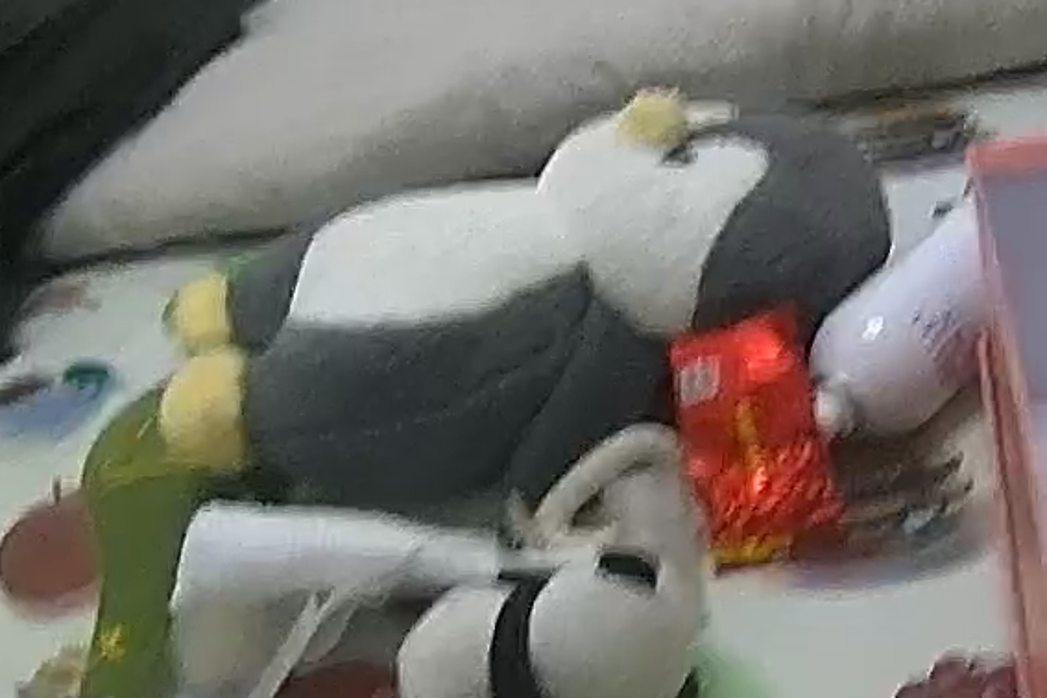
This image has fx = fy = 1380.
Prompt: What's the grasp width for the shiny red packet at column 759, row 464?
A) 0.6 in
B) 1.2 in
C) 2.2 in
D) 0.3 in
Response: C) 2.2 in

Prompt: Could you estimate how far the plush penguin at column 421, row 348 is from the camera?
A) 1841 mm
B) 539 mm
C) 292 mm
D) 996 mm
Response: B) 539 mm

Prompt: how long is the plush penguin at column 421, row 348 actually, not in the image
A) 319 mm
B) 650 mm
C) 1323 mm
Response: A) 319 mm

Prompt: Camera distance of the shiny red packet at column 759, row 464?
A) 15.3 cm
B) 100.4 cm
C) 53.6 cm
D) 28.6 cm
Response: C) 53.6 cm

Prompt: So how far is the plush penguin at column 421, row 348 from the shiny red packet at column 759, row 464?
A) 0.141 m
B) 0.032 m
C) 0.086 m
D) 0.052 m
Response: A) 0.141 m

